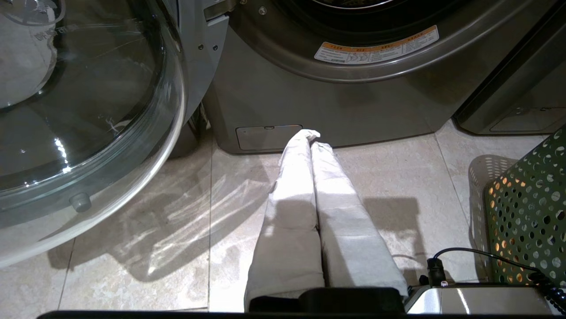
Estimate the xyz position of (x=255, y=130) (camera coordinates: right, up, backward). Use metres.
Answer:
(-0.064, 0.077, -0.673)

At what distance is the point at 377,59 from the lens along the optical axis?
535 mm

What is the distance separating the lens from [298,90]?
565mm

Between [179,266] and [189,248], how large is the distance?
45 mm

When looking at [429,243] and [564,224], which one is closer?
[564,224]

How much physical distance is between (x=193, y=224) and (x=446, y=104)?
67.3 centimetres

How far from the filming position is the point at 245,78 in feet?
1.723

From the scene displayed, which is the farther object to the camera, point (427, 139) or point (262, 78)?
point (427, 139)

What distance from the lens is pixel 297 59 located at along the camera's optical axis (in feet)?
1.689

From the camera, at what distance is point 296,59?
51.3cm

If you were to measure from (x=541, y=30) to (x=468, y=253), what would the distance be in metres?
0.493

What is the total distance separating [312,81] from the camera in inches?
21.51

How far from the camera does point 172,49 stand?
29.3 cm

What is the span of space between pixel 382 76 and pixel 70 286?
811mm

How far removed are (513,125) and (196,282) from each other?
0.895 meters

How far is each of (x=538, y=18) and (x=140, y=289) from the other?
3.085ft

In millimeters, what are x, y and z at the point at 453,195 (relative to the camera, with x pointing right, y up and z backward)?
(444, -85, -742)

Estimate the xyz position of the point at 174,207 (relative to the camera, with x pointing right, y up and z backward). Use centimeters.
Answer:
(-27.5, -11.2, -72.6)

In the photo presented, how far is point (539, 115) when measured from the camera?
0.710 m

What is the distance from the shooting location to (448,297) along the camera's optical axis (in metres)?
0.445

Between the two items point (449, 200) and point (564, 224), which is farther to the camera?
point (449, 200)
